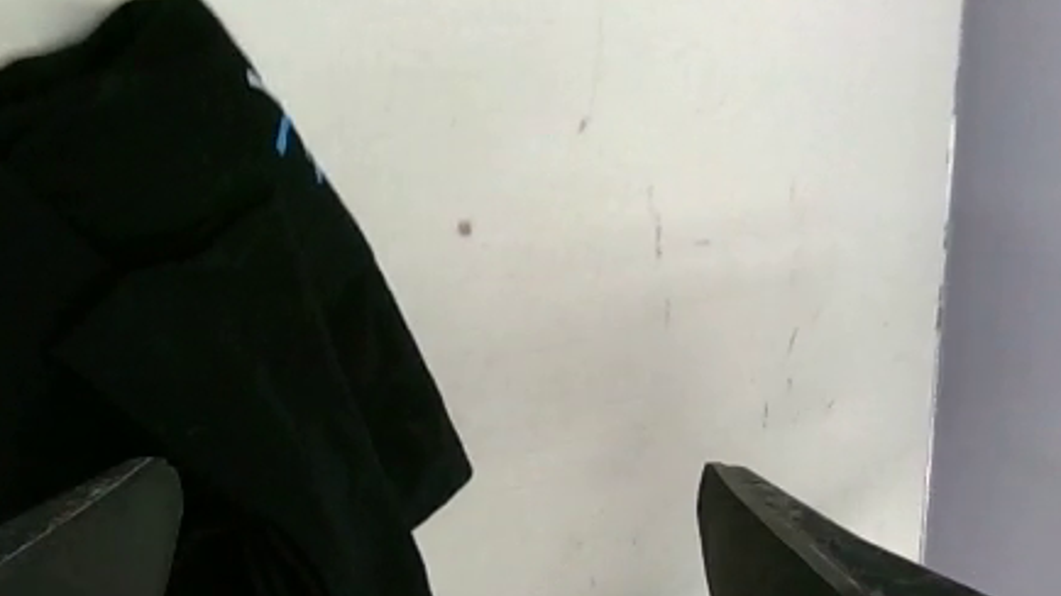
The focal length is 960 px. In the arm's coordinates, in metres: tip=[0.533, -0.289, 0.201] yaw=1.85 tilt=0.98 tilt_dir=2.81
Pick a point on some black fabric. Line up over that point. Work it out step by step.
Black fabric: pixel (86, 265)
Spot straight below the gripper: (108, 386)
Offset right in the picture ≈ -0.001 m
Offset up in the picture ≈ 0.032 m
Picture right, in the arm's axes = (cos(yaw), sin(yaw)) = (cos(1.85), sin(1.85)) = (-0.276, 0.961)
Picture up, in the arm's axes = (-sin(yaw), cos(yaw)) = (-0.961, -0.276)
Move = offset right × picture right + offset up × picture up = -0.001 × (-0.276, 0.961) + 0.032 × (-0.961, -0.276) = (-0.030, -0.010) m
Goal = tip + move = (0.533, -0.289) + (-0.030, -0.010) = (0.503, -0.299) m
Length of the move = √((-0.030)² + (-0.010)²) = 0.032 m
Already lined up (within 0.02 m)? 0.032 ≥ 0.02, so no
